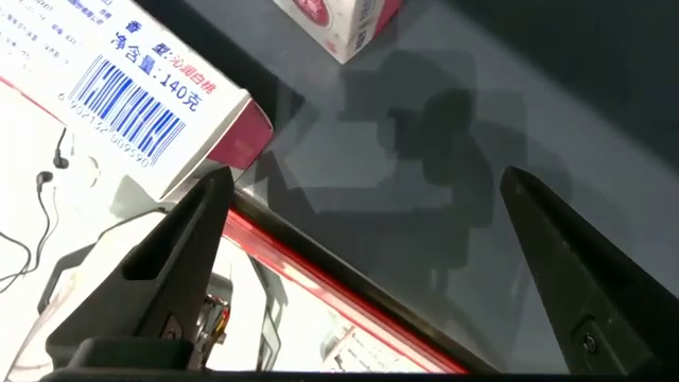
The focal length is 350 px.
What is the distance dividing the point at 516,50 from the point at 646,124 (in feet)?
0.251

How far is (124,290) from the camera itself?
75mm

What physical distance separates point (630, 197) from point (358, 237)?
5.41 inches

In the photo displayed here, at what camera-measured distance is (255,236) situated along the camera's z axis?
171 millimetres

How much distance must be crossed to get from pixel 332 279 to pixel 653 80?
19.2 centimetres

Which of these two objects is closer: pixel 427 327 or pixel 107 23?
pixel 107 23

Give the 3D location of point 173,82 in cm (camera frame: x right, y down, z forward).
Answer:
(-4.9, -3.3, 10.6)

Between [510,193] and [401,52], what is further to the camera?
[401,52]

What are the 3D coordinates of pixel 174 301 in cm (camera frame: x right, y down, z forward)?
(-3.8, 2.6, 8.2)

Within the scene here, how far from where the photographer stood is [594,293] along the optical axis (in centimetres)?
7.7

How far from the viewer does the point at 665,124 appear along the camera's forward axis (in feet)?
0.575

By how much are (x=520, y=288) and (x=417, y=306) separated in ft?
0.163

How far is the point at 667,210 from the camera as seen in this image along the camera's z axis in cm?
17.2

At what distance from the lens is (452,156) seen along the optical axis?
16.7cm

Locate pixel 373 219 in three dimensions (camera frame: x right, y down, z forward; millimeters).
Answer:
(18, 13, 163)

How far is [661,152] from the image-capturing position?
0.174 m

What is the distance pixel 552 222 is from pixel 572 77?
11.9 cm

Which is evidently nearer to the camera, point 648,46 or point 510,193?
point 510,193

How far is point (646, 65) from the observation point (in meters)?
0.177

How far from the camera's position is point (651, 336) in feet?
0.213

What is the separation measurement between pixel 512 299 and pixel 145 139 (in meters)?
0.166
